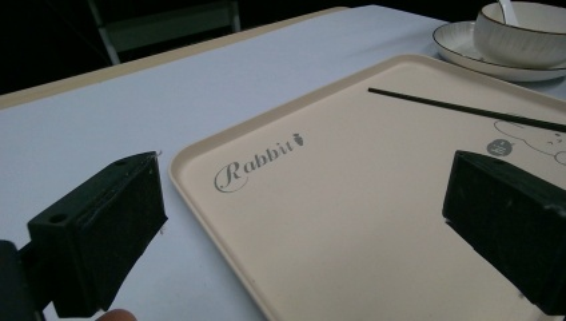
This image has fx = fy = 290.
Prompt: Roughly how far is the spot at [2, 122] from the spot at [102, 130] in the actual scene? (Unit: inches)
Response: About 5.1 in

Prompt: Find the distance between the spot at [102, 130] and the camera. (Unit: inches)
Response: About 12.6 in

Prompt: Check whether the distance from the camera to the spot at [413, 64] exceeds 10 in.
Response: Yes

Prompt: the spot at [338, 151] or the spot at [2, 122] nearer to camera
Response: The spot at [338, 151]

